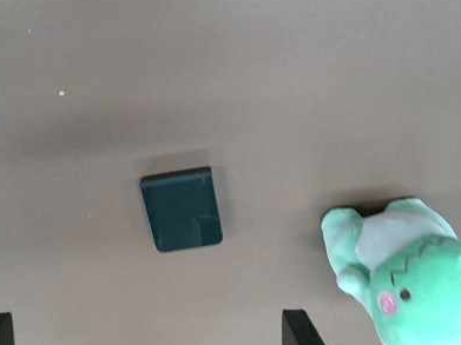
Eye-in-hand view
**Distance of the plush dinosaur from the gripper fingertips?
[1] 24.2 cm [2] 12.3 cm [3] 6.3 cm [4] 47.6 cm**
[1]

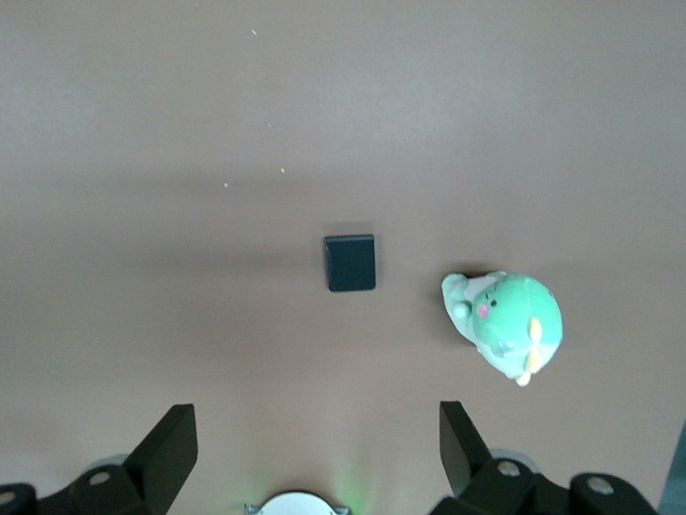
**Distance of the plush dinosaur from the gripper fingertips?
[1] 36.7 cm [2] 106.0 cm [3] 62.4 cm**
[1]

